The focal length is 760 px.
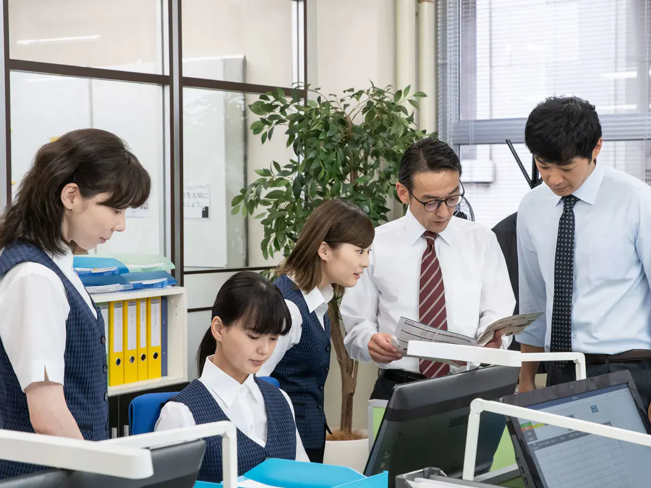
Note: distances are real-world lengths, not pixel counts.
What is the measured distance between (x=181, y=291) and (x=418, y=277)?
1381 millimetres

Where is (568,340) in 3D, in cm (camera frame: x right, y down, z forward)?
(68, 27, 210)

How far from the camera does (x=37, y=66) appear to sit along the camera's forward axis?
319 centimetres

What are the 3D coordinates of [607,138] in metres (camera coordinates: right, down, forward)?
(1.41, -0.53, 3.77)

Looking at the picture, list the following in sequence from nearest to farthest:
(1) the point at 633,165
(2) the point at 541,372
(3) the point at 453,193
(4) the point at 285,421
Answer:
1. (4) the point at 285,421
2. (3) the point at 453,193
3. (2) the point at 541,372
4. (1) the point at 633,165

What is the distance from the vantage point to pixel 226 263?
391 cm

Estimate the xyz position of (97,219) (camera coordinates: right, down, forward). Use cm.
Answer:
(-40, -4, 133)

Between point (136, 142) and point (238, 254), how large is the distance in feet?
2.59

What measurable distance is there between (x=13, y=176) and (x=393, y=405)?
7.90 feet

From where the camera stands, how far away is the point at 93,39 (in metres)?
3.40

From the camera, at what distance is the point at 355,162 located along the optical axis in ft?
11.7

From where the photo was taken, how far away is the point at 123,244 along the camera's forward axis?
352 cm

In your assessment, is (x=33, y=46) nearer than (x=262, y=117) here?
Yes

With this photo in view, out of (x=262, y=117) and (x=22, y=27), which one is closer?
(x=22, y=27)

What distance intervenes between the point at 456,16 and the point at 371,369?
199cm

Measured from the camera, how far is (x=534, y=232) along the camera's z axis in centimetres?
222

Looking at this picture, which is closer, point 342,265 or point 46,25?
point 342,265

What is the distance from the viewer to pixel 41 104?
324 cm

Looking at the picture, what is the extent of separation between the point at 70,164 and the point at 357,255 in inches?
37.0

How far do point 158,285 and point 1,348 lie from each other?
1.93 metres

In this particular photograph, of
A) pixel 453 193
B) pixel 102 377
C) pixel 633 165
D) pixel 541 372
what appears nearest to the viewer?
pixel 102 377

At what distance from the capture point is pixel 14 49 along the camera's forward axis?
10.2 feet

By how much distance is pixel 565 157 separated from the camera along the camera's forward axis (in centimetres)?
200
